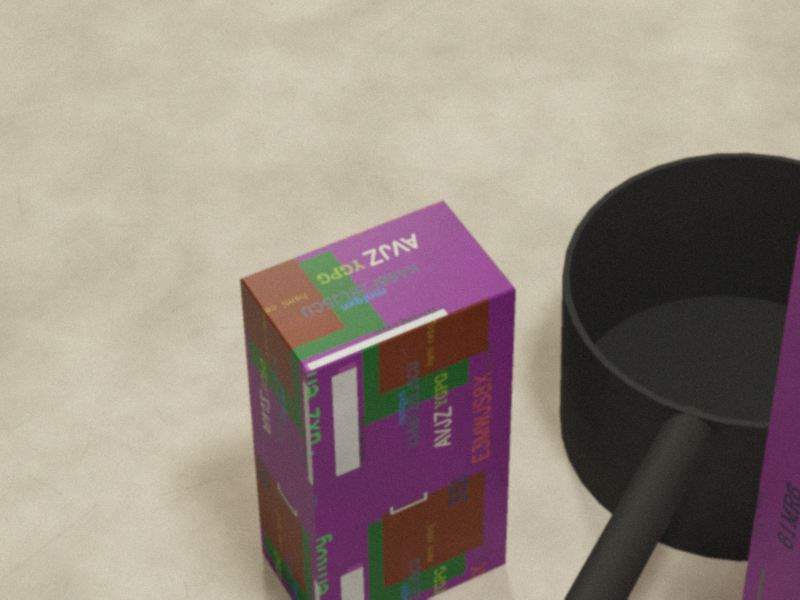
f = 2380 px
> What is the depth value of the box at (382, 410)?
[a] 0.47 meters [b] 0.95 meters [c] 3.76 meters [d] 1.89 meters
b
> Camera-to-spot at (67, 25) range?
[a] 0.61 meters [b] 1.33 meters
b
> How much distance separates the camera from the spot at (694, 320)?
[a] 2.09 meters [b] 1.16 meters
b
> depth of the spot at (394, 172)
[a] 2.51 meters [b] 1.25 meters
b
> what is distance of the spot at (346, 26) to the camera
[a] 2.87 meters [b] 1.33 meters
b
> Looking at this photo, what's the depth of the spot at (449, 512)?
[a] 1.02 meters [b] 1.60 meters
a
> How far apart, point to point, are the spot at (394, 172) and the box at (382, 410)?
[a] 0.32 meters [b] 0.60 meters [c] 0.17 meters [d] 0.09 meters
a
